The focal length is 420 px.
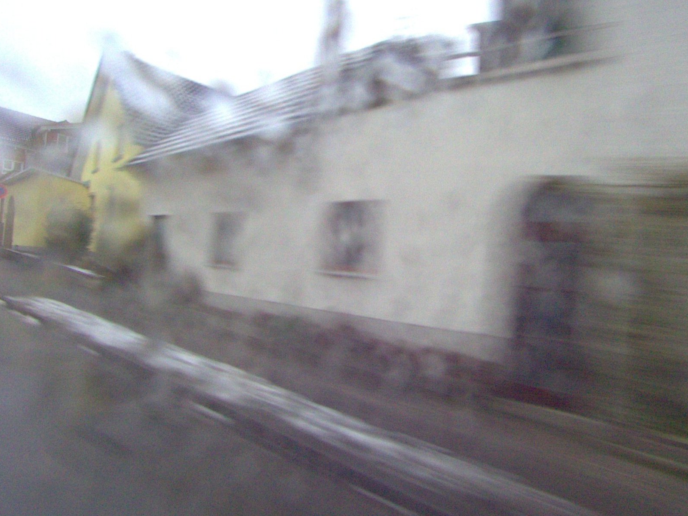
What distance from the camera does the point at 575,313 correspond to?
4.70 m

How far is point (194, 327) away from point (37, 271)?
32.2 ft

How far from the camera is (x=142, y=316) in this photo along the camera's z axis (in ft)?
27.1

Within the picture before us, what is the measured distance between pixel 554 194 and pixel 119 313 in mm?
7823

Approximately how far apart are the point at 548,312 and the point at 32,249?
21434mm

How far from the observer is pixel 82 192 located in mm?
20078

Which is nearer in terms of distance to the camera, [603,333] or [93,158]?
[603,333]

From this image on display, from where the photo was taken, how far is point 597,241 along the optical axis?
15.2 feet

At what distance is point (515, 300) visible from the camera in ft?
16.5

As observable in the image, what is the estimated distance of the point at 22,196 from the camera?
69.7 ft

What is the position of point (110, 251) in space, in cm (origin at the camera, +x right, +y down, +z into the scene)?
(-589, -14, 1090)

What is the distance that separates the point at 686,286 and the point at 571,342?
1.19 meters

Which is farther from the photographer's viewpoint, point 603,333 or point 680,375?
point 603,333

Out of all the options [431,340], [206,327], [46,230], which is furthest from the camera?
[46,230]

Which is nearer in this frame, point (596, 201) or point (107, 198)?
point (596, 201)

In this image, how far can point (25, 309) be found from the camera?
25.8 feet

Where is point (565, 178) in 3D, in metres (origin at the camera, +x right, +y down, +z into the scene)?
(2.55, -0.88, 4.84)

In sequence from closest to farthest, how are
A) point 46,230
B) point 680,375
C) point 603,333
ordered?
point 680,375 → point 603,333 → point 46,230

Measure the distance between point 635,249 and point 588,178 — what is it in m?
0.91

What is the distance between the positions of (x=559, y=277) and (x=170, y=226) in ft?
28.9

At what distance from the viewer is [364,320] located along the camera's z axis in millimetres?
6223

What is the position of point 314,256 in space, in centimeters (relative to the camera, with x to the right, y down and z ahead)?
(-48, -2, 704)

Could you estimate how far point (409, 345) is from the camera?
5.64 m
